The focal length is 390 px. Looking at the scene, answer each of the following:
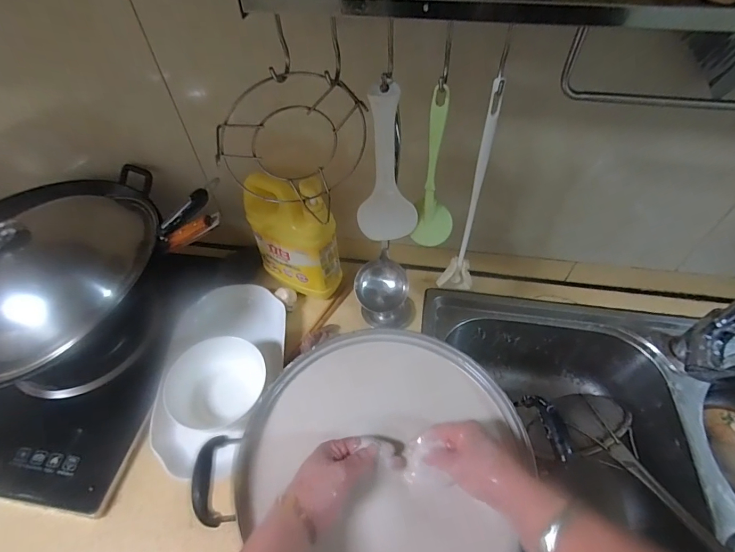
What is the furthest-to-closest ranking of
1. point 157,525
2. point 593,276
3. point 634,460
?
1. point 593,276
2. point 634,460
3. point 157,525

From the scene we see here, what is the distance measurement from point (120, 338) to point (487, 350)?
677 mm

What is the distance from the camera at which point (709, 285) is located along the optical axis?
656 mm

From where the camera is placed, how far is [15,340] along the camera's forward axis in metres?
0.505

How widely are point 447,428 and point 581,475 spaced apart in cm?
40.2

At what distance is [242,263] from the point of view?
77.0 centimetres

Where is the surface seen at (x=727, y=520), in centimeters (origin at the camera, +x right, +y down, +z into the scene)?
(46.2, 31.4, 50.4)

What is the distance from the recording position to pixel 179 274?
74.0 centimetres

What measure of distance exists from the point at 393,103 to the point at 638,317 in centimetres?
60.0

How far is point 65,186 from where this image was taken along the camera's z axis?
2.092 ft

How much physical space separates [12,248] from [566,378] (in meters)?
0.930

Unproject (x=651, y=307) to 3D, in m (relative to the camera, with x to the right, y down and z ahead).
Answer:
(0.510, 0.057, 0.705)

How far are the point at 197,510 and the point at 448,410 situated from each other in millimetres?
318

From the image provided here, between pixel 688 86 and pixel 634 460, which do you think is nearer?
pixel 688 86

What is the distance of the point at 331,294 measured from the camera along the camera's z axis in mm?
722

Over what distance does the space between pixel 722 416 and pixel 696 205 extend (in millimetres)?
404

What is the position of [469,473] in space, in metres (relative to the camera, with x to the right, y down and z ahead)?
(0.102, 0.197, 0.391)

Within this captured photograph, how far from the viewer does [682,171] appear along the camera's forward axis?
1.762ft

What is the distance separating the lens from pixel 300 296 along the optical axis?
718 millimetres

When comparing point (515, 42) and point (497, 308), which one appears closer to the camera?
point (515, 42)

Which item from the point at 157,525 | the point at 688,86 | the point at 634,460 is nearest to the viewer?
the point at 688,86

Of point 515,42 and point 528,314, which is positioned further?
point 528,314

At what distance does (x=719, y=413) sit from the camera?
700 millimetres
